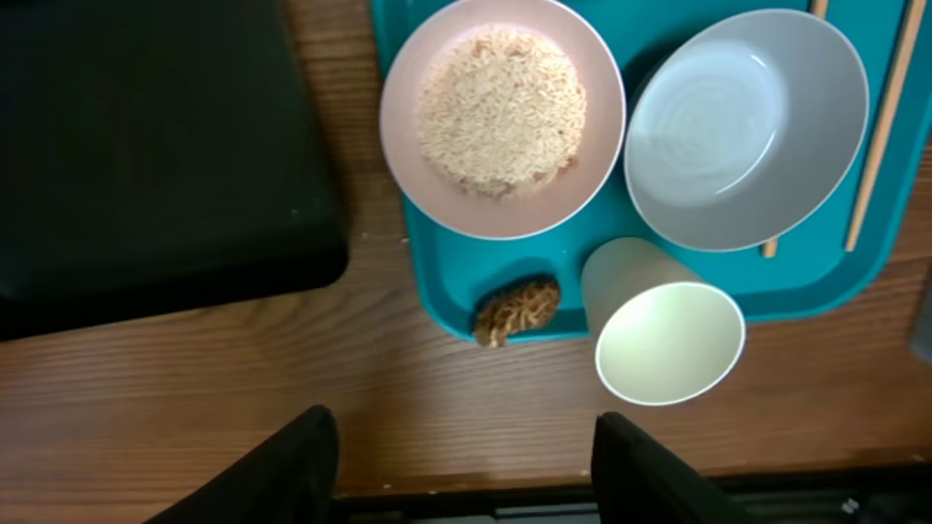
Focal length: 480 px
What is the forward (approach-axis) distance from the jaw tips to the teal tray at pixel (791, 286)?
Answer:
8.5 inches.
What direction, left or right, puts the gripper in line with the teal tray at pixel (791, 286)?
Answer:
I'd say right.
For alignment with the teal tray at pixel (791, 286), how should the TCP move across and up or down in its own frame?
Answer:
Move 8.9 inches to the right and 3.4 inches down.
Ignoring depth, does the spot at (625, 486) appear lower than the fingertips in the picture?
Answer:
Yes.
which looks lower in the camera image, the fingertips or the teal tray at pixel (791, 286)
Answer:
The fingertips are lower in the camera image.
